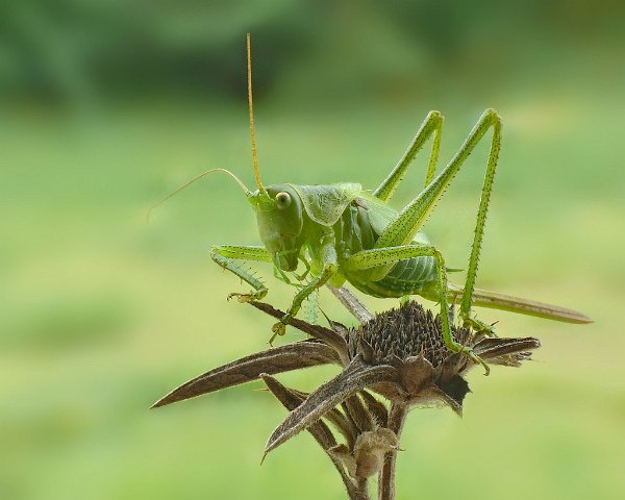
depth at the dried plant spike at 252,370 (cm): 11.7
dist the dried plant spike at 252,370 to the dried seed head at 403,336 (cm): 1.8
